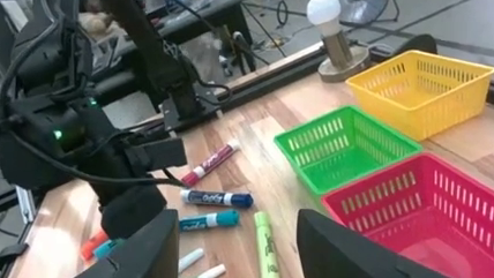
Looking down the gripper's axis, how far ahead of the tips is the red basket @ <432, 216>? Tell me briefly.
22.0 centimetres from the fingertips.
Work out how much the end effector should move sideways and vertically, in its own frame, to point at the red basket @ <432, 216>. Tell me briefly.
You'd move 21.1 centimetres to the right and 12.3 centimetres down.
